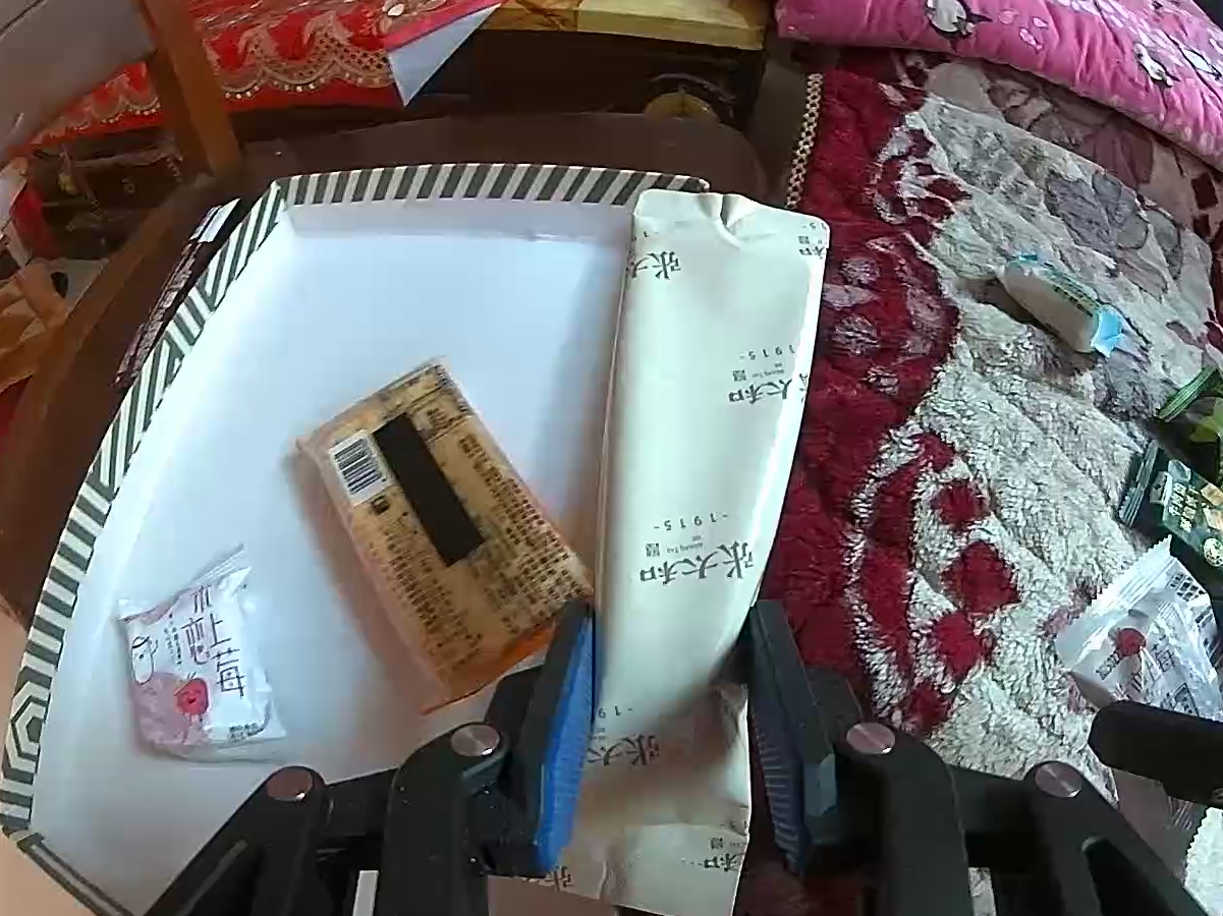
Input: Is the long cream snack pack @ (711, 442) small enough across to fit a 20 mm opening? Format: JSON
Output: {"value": false}
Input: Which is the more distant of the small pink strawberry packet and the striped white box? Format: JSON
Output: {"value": "striped white box"}
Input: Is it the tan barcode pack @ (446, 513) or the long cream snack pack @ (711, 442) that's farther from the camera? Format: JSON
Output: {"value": "tan barcode pack"}
